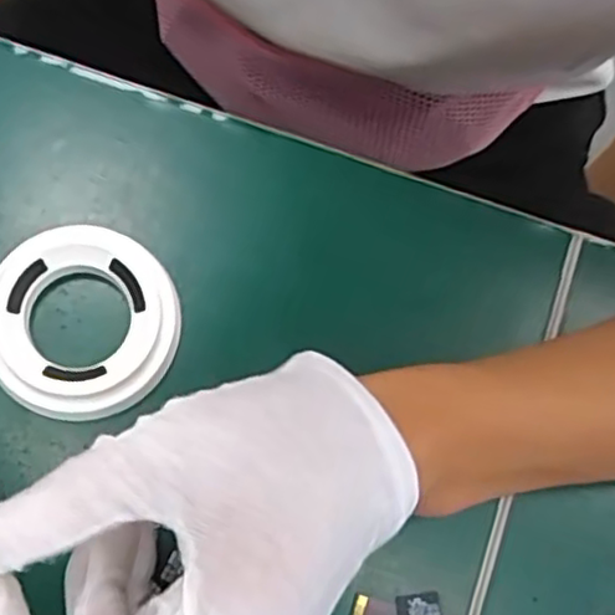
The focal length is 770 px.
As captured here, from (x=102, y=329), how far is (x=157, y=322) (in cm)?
2.3

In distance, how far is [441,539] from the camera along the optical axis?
28.3 centimetres

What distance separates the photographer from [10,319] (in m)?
0.27

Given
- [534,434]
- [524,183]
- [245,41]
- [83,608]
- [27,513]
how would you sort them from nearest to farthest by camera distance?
[27,513]
[83,608]
[534,434]
[245,41]
[524,183]

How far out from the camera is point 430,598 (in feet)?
0.90

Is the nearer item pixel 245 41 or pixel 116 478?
pixel 116 478

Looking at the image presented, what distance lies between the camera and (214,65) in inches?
19.05

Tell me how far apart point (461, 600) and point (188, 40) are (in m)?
0.36

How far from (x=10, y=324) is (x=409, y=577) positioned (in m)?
0.17

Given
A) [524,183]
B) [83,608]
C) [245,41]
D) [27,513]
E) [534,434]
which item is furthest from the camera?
[524,183]

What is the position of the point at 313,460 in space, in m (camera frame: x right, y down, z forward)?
(0.001, 0.041, 0.204)

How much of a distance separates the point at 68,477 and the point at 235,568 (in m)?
0.05

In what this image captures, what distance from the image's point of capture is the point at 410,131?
493 mm

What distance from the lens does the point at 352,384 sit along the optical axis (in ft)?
0.76

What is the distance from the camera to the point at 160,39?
0.51 meters

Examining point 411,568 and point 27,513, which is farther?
point 411,568

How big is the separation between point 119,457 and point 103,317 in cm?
10.3

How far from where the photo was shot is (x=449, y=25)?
0.37 metres

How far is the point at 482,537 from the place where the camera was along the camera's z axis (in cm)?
28.5

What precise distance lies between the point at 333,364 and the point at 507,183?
37.1 centimetres

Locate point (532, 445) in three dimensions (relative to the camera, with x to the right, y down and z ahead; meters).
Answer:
(0.073, 0.046, 0.262)

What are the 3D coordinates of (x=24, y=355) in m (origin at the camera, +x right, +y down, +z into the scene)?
(-0.102, 0.017, 0.269)

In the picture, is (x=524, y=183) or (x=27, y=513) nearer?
(x=27, y=513)
